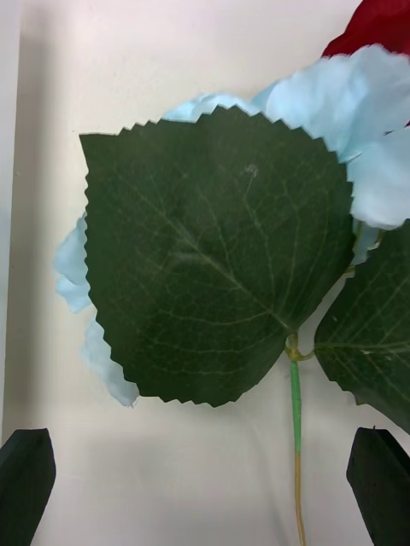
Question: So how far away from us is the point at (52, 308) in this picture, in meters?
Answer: ~0.169 m

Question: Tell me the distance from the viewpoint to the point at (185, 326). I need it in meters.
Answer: ~0.100 m

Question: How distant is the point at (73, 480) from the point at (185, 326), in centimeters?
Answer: ~12.5 cm

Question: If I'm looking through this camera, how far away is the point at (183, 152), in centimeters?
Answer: ~9.6 cm

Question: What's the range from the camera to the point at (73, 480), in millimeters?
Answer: ~165 mm

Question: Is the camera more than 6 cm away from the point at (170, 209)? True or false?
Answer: true

